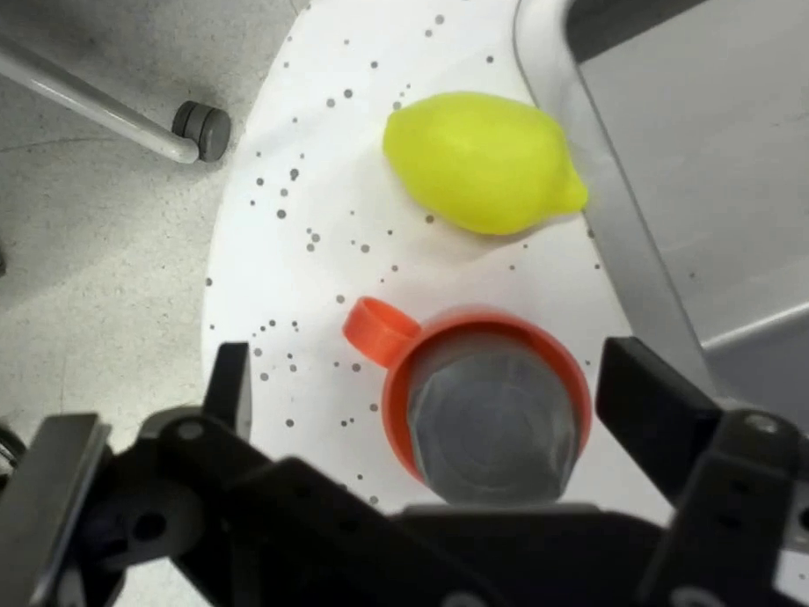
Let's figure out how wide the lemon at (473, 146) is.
Maybe 45 mm.
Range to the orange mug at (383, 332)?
It's about 205 mm away.
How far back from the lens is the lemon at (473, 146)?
Depth: 175 mm.
